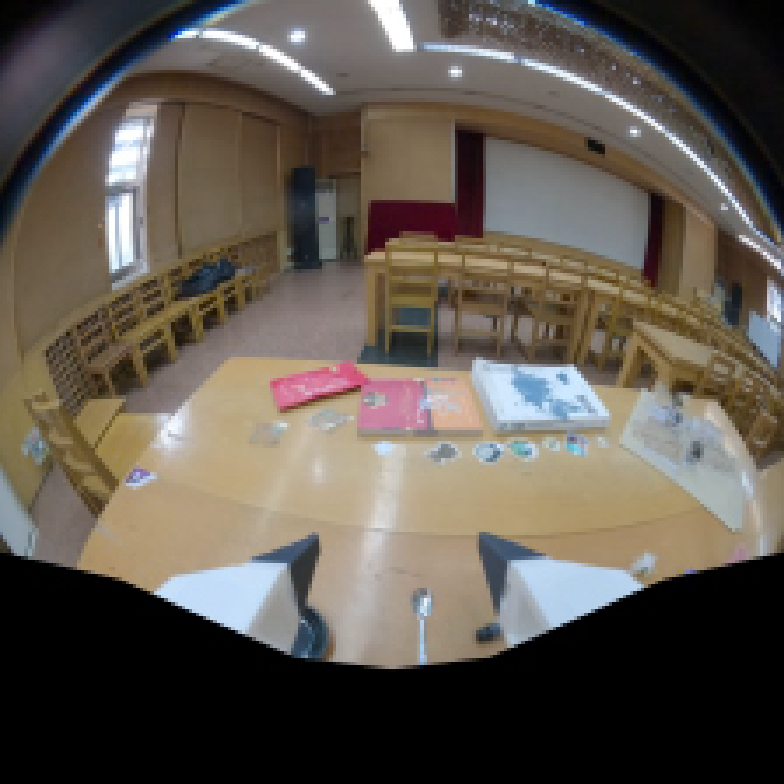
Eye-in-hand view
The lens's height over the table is 37 cm.
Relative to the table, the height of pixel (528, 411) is 3 cm.
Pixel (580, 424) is 2 cm above the table.
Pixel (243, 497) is 0 cm above the table.
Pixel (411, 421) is 2 cm above the table.
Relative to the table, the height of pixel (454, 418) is 2 cm.
